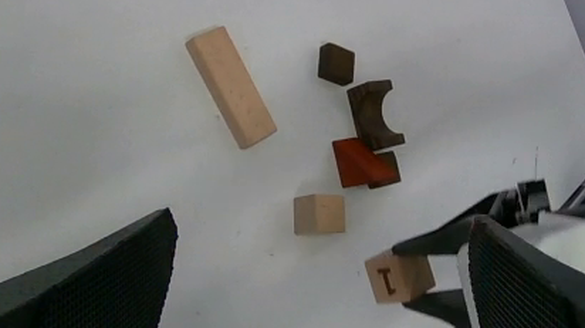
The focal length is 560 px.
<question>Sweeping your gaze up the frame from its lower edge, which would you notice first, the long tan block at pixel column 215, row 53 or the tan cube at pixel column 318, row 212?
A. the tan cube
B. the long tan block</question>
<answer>A</answer>
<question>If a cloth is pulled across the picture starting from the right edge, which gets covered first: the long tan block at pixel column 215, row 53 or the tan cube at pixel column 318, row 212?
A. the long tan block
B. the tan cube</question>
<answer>B</answer>
